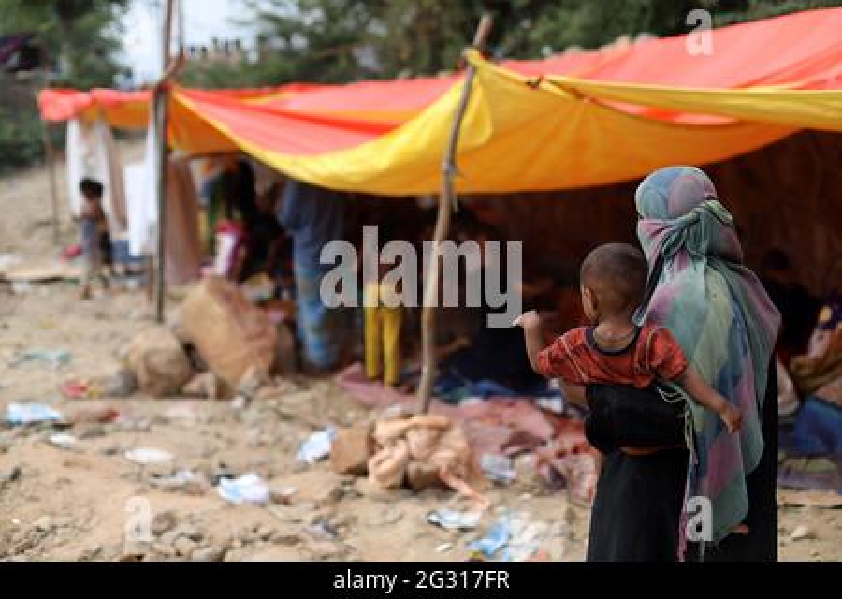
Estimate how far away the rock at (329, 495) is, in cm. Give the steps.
Edge pixels: (317, 504), (343, 483)
True size ~ 15.2 cm
Size in the image = sqrt((343 - 317)**2 + (504 - 483)**2) = 33 px
Focal length ~ 860 px
Distance = focal length * true size / size in the image = 860 * 15.2 / 33 = 396.1 cm
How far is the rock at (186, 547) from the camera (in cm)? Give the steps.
Edge pixels: (172, 546), (197, 546)
True size ~ 9.5 cm
Size in the image = 197 - 172 = 25 px
Distance = focal length * true size / size in the image = 860 * 9.5 / 25 = 326.8 cm
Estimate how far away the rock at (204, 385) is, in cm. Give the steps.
Edge pixels: (182, 386), (222, 390)
True size ~ 25.1 cm
Size in the image = sqrt((222 - 182)**2 + (390 - 386)**2) = 40 px
Distance = focal length * true size / size in the image = 860 * 25.1 / 40 = 539.6 cm
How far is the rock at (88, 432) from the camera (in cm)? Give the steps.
Edge pixels: (75, 433), (105, 429)
True size ~ 15.6 cm
Size in the image = sqrt((105 - 75)**2 + (433 - 429)**2) = 30 px
Distance = focal length * true size / size in the image = 860 * 15.6 / 30 = 447.2 cm
